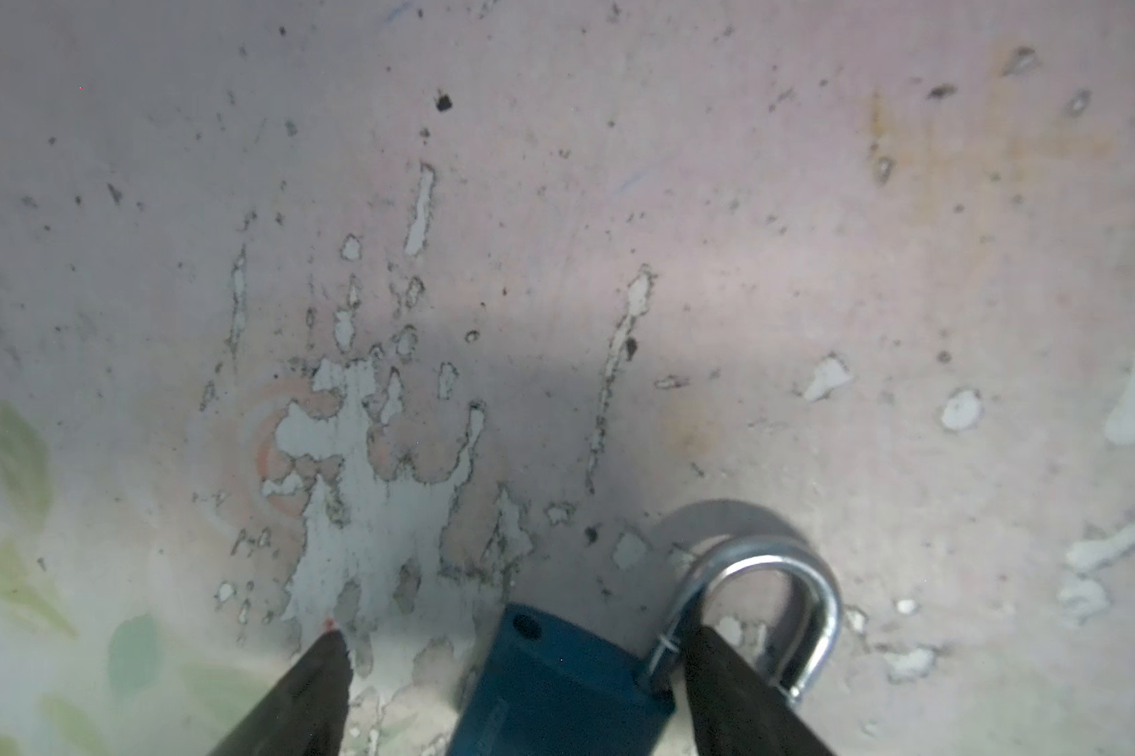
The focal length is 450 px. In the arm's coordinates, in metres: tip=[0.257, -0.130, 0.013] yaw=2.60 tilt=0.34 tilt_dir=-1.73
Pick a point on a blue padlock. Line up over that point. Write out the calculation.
Blue padlock: at (568, 695)
Spot straight below the gripper: (508, 652)
Error right in the image ≈ 0.013 m
Error up in the image ≈ -0.005 m
Image right, in the arm's axes = (cos(yaw), sin(yaw)) = (cos(2.60), sin(2.60)) = (-0.857, 0.516)
Image up, in the arm's axes = (-sin(yaw), cos(yaw)) = (-0.516, -0.857)
Move = error right × image right + error up × image up = 0.013 × (-0.857, 0.516) + (-0.005) × (-0.516, -0.857) = (-0.009, 0.011) m
Goal = tip + move = (0.257, -0.130) + (-0.009, 0.011) = (0.248, -0.119) m
Distance to move = √((-0.009)² + 0.011²) = 0.014 m
Lined up already (within 0.02 m)? 0.014 < 0.02, so yes
